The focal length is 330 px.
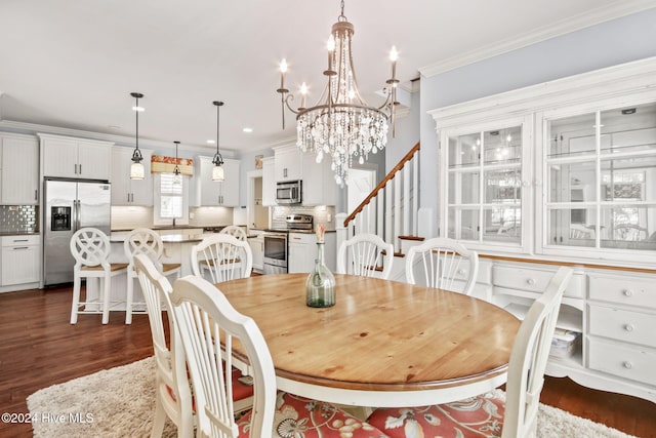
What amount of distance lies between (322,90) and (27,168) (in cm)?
481

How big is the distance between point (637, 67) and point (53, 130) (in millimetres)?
7296

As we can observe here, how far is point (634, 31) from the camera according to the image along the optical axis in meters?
2.22

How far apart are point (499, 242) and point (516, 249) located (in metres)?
0.14

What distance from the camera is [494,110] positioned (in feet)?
8.75

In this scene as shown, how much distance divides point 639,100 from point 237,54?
117 inches

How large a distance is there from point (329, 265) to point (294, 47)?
3.37 m

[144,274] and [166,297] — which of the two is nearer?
[166,297]

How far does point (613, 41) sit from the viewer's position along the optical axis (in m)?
2.29

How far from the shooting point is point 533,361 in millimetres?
1005

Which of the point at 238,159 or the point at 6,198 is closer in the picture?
the point at 6,198

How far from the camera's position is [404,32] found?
255 centimetres

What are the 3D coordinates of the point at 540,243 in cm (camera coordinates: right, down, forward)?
(157, 18, 247)

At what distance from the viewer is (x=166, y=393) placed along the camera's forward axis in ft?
4.38

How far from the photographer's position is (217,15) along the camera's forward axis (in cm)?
234

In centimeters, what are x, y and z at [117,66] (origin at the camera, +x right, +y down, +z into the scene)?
(-201, -146, 319)

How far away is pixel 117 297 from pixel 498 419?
426 cm

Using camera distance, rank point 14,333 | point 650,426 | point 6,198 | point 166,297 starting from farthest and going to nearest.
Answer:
point 6,198
point 14,333
point 650,426
point 166,297

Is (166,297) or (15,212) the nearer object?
(166,297)

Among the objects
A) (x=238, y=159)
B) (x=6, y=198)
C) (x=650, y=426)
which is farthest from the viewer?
(x=238, y=159)

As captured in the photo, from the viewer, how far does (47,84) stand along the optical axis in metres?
3.66

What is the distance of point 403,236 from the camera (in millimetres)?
3264

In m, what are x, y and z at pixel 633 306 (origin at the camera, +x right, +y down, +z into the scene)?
(1.85, 0.53, 2.02)
